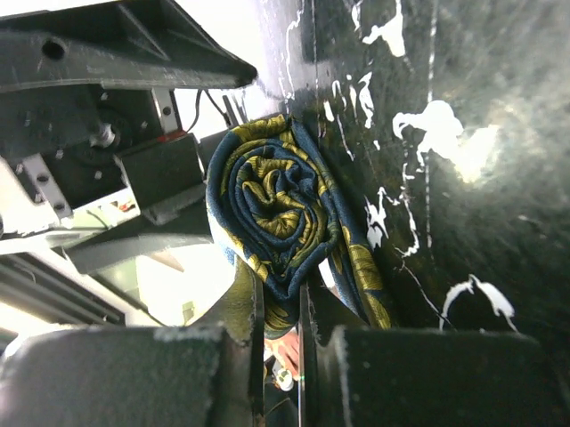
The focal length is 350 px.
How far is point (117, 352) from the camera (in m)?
0.03
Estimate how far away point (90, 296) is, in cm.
355.3
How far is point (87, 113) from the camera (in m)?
0.18
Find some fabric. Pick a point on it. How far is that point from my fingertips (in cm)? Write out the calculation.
Where the fingertips would meet: pixel (284, 262), depth ≈ 14.9 cm
Fabric: pixel (278, 209), depth ≈ 13.1 cm
Ahead = object depth − fingertip depth = 13.1 − 14.9 = -1.8 cm
Right of the fingertips ≈ -0.2 cm
Down from the fingertips ≈ -2.2 cm
Total distance = √(ahead² + right² + down²) = √((-1.8)² + (-0.2)² + (-2.2)²) = 2.8 cm
